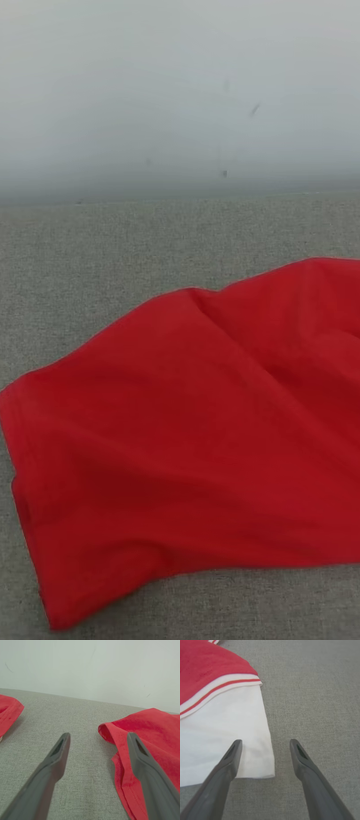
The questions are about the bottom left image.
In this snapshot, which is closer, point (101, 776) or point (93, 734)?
point (101, 776)

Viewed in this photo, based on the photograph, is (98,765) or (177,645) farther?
(177,645)

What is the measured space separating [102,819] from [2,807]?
0.348 ft

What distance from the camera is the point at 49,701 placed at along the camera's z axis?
1.212 ft

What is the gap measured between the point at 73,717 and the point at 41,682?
1.099 ft

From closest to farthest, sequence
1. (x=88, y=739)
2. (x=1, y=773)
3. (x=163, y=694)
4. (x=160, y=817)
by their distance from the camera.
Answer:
(x=160, y=817), (x=1, y=773), (x=88, y=739), (x=163, y=694)

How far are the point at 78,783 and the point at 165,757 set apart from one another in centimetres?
12.9

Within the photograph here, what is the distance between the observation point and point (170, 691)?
0.591m

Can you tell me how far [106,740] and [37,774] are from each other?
182 mm

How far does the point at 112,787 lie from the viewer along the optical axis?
0.187 metres

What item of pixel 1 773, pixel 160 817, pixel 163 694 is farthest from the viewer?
pixel 163 694

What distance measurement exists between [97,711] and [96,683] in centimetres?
25.7

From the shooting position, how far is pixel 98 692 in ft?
1.927

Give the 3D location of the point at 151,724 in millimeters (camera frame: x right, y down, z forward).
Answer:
(112, -11, 259)

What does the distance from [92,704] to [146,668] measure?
1.033 ft

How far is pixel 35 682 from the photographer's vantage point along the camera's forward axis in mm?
558

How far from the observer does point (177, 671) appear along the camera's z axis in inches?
21.48

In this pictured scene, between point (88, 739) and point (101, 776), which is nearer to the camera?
point (101, 776)

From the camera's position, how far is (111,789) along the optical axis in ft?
0.608

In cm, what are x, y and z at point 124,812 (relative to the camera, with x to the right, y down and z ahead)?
(4.0, 9.5, 16.7)

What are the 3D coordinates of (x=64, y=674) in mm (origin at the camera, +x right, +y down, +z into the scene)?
(-98, -214, 544)

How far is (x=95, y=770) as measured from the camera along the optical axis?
20.4cm

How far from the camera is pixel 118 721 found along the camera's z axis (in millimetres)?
259
